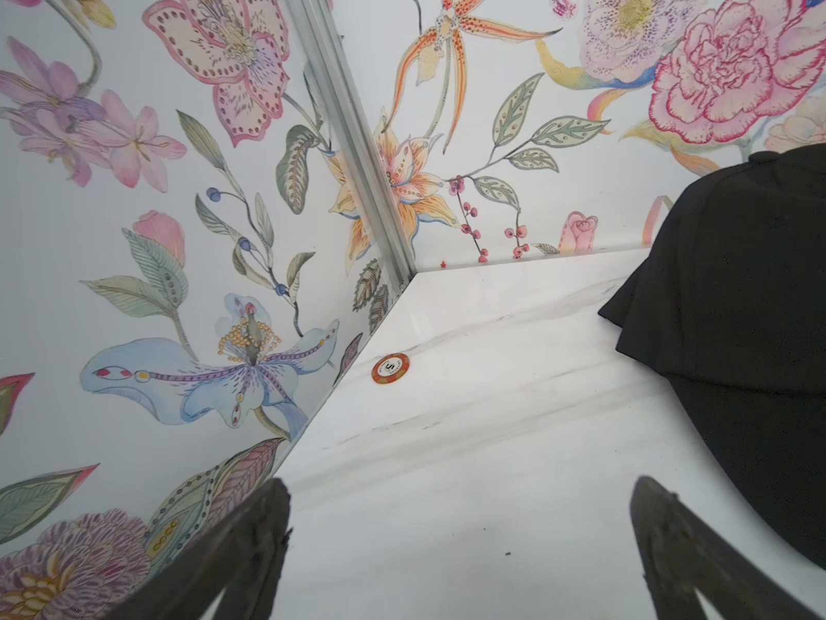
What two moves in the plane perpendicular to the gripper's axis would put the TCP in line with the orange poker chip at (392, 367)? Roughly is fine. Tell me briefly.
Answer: Shift 7cm to the left and 13cm down.
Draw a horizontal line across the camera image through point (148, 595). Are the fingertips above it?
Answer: Yes.
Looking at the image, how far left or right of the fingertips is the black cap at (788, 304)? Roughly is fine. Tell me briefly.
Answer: Should be 18cm to the right.
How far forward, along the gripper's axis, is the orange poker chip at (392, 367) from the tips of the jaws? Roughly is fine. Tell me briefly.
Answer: About 22cm, forward only.
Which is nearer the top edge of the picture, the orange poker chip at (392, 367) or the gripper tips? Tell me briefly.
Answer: The orange poker chip at (392, 367) is closer to the top edge than the gripper tips.
